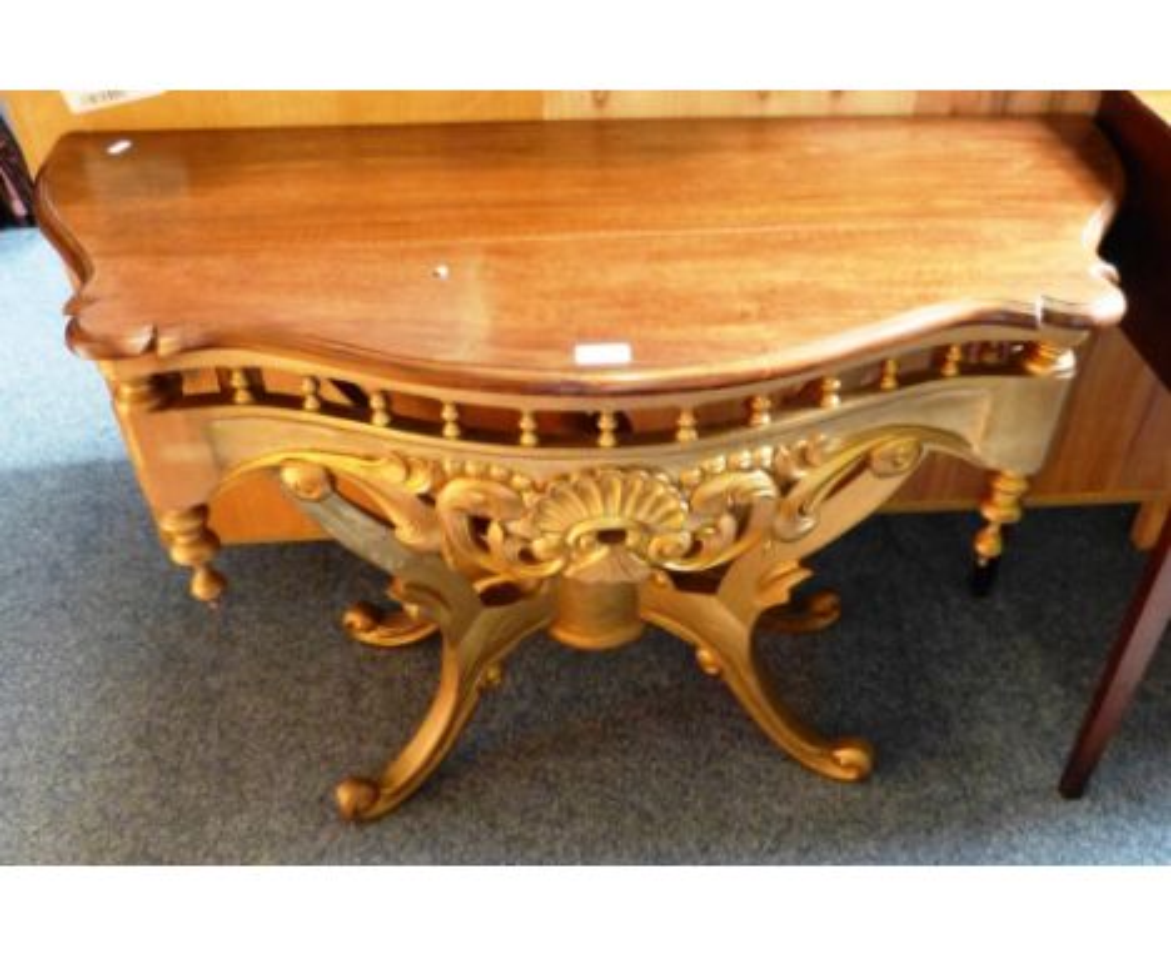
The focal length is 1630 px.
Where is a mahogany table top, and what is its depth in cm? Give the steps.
Location: (579, 246)
Opposite edges: (61, 246), (1097, 239)
Size in the image = sqrt((1097 - 61)**2 + (246 - 239)**2) = 1036 px
Physical size ~ 106.0 cm
Distance = focal length * physical size / size in the image = 1630 * 106.0 / 1036 = 166.8 cm
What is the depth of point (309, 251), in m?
1.664
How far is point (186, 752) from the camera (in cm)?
216.6
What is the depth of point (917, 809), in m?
2.089
